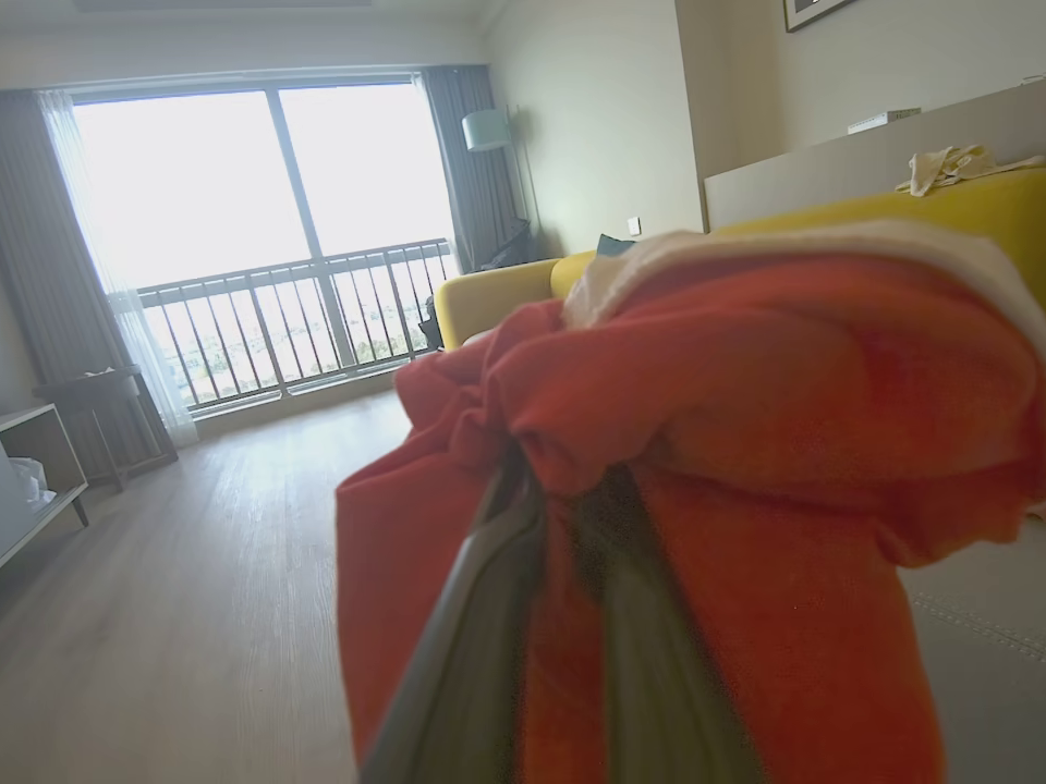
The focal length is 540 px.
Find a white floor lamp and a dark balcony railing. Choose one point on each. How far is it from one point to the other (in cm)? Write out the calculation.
White floor lamp: pixel (486, 127), depth ≈ 322.6 cm
Dark balcony railing: pixel (296, 315), depth ≈ 316.3 cm
Difference across the image ≈ 159.8 cm
Depth difference = 322.6 − 316.3 = 6.3 cm
Distance = √(difference across the image² + depth difference²) = √(159.8² + 6.3²) = 159.9 cm
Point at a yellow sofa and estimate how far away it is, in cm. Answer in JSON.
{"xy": [1028, 218], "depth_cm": 104.4}
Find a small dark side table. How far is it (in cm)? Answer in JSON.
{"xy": [96, 392], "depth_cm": 223.8}
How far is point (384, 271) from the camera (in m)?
3.41
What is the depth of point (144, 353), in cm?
261.2
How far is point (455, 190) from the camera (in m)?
3.40
